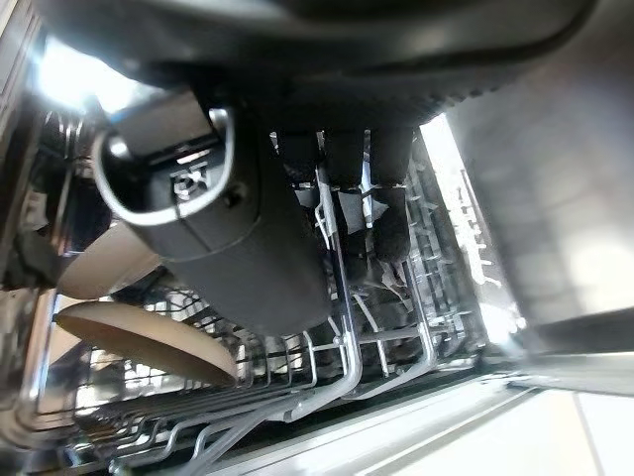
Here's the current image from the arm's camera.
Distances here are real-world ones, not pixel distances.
distance from point x=130, y=88 to point x=125, y=63 is roughly 4 mm
distance from point x=616, y=51 to point x=457, y=91 is roughly 214 mm
distance from point x=273, y=323 to point x=233, y=47 is roughly 74 mm
The scene depth at point x=233, y=47 is 44 mm.
Along the camera's viewing axis, point x=273, y=323 is 95 mm out.
The z-distance from the camera to point x=457, y=91 is 57 mm.
